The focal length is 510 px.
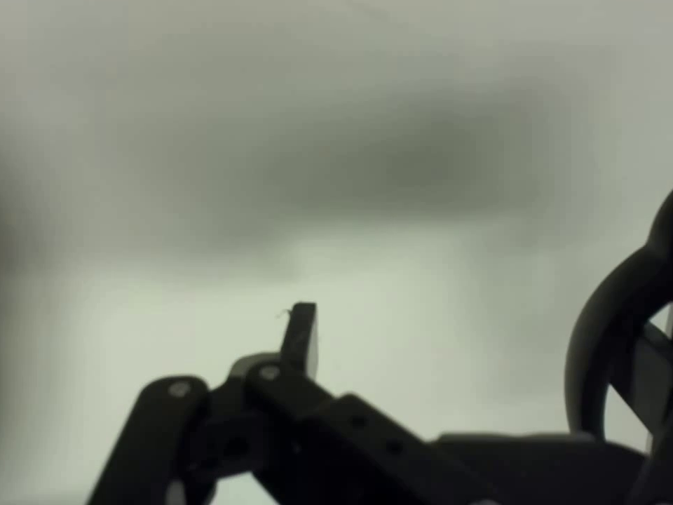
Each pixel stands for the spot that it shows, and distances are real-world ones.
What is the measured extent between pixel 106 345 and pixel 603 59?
21.0 centimetres

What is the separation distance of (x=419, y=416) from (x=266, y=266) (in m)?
0.09

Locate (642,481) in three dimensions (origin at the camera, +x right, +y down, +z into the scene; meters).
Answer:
(0.045, 0.034, 0.074)

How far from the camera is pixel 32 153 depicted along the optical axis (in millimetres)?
171

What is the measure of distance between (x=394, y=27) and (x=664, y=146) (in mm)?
117

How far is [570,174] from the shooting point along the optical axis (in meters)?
0.20

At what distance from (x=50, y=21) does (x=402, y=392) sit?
0.18 meters

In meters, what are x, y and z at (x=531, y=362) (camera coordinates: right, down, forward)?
(0.084, 0.048, 0.219)

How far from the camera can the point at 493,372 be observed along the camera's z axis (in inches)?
8.58

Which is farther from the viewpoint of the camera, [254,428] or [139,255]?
[139,255]

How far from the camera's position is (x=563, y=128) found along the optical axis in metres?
0.19

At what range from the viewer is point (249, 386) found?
11.1 cm

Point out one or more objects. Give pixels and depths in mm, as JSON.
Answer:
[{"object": "curved black door handle", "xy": [587, 351], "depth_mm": 145}]

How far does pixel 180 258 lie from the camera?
18.7cm

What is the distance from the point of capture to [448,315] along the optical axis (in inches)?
8.15

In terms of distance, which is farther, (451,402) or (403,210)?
(451,402)

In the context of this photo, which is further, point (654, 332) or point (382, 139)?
point (382, 139)

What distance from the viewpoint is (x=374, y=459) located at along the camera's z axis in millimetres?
82
